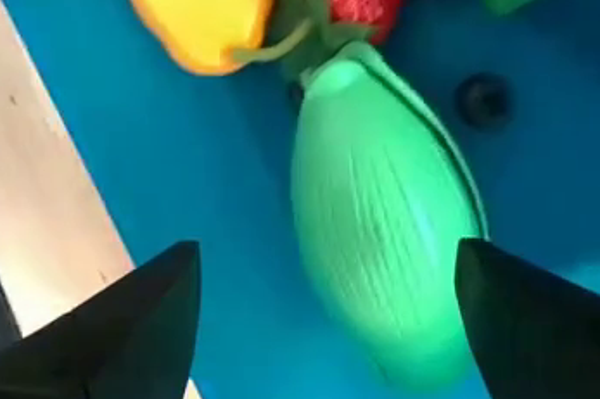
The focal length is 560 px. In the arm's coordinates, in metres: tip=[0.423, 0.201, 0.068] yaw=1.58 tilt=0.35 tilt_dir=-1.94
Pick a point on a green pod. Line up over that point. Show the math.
Green pod: pixel (384, 197)
Spot straight below the gripper: (363, 219)
Offset right in the picture ≈ 0.004 m
Offset up in the picture ≈ 0.005 m
Picture right, in the arm's axes = (cos(yaw), sin(yaw)) = (cos(1.58), sin(1.58)) = (-0.009, 1.000)
Picture up, in the arm's axes = (-sin(yaw), cos(yaw)) = (-1.000, -0.009)
Move = offset right · picture right + offset up · picture up = 0.004 · (-0.009, 1.000) + 0.005 · (-1.000, -0.009) = (-0.005, 0.004) m
Goal = tip + move = (0.423, 0.201) + (-0.005, 0.004) = (0.418, 0.205) m
Distance to move = √((-0.005)² + 0.004²) = 0.006 m
Lined up already (within 0.02 m)? 0.006 < 0.02, so yes
